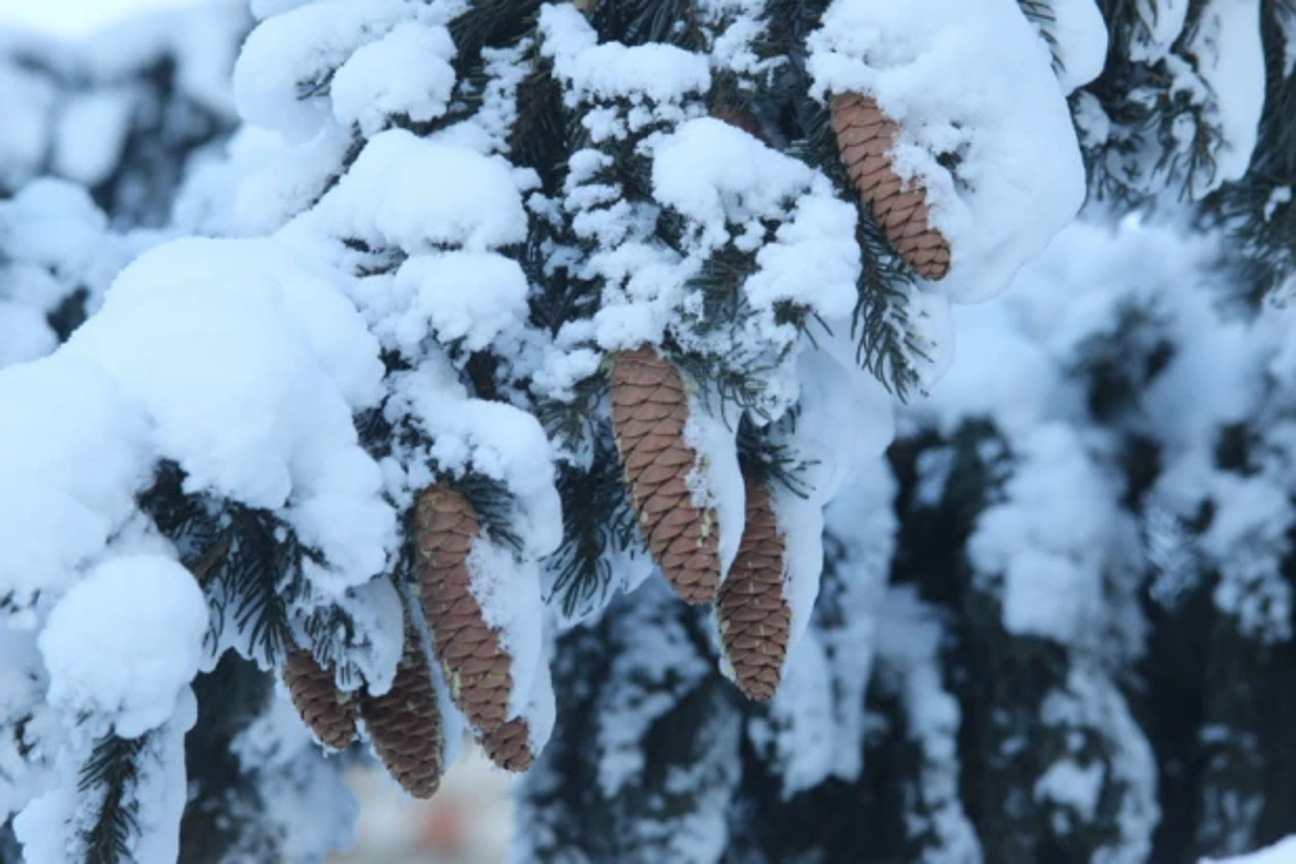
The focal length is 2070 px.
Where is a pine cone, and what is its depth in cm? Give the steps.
Position in the image: (663, 472)
Opposite edges: (632, 351), (697, 602)
Size in pixels = √((697 - 632)² + (602 - 351)²) = 259 px
Real size ≈ 11.5 cm
Depth = focal length · real size / size in pixels = 2070 · 11.5 / 259 = 91.9 cm
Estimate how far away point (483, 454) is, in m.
0.908
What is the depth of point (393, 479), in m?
0.902
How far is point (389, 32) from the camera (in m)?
1.077
